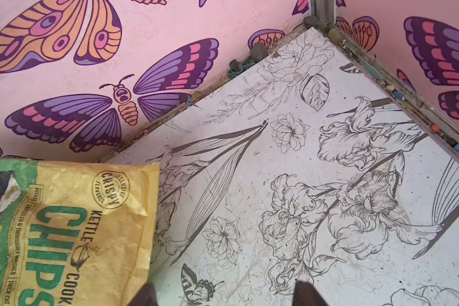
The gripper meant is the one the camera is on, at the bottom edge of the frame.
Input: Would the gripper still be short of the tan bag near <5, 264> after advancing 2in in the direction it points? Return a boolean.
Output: True
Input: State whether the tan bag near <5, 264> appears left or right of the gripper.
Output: left
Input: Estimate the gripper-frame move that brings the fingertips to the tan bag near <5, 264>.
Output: Left by 8.9in, down by 5.1in and forward by 4.9in
